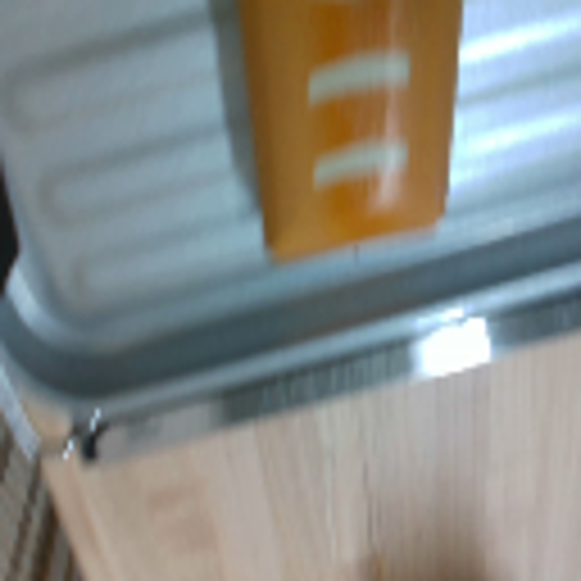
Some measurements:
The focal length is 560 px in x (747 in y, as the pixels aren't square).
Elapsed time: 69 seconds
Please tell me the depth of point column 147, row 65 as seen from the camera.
15.1 centimeters
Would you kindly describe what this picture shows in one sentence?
A blurry close-up shows an orange-brown object with pale stripes resting in a ridged, grey metallic tray on a light wooden surface.
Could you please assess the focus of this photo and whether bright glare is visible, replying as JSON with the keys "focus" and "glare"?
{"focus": "blurry", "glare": true}
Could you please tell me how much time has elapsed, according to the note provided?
69 seconds
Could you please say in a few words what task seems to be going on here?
Possibly handling an item on a tray
